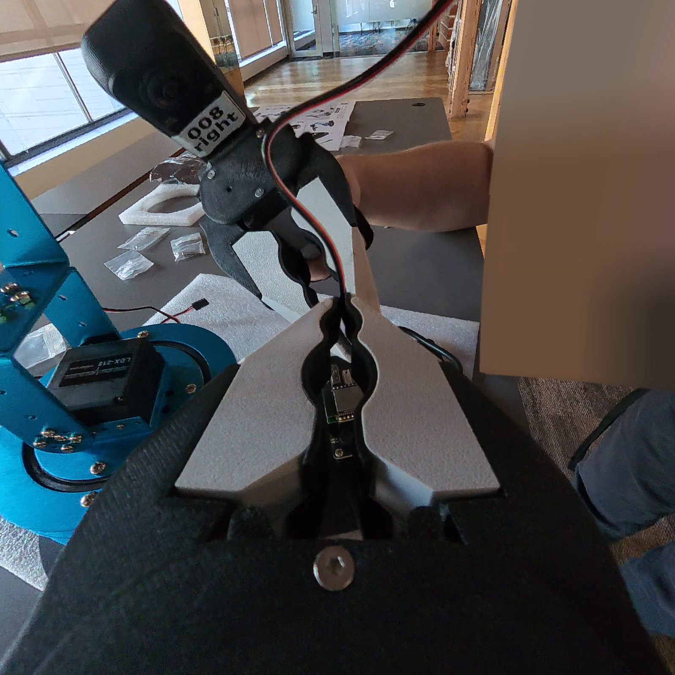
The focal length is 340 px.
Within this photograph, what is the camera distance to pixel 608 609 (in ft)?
0.160

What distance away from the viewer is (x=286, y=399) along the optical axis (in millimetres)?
85

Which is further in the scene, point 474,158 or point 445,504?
point 474,158

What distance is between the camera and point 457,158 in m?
0.344

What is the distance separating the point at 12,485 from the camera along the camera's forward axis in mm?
157

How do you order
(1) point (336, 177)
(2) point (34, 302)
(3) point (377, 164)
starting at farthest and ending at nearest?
1. (3) point (377, 164)
2. (1) point (336, 177)
3. (2) point (34, 302)

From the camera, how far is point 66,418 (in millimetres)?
142

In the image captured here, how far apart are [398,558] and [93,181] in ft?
2.788

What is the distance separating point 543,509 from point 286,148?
0.209 meters

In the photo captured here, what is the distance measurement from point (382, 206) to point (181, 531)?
1.034 feet

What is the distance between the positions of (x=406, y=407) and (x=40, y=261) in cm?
16.7

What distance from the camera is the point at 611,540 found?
33.73 inches

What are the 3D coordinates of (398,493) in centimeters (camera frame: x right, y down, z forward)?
(1.2, 3.1, 6.9)

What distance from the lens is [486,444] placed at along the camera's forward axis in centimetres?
7.3

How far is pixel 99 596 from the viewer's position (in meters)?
0.053

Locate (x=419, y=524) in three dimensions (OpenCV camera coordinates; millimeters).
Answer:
(14, 32, 59)

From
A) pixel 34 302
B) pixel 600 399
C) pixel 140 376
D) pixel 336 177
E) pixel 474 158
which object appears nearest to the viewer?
pixel 34 302

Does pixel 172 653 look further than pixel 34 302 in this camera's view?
No

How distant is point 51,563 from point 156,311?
0.230m

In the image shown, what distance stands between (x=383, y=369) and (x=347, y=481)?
144mm

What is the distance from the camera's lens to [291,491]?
0.071 metres

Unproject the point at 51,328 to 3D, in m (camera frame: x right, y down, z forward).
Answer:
(-0.290, -0.010, 0.355)

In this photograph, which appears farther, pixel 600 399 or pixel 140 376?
pixel 600 399
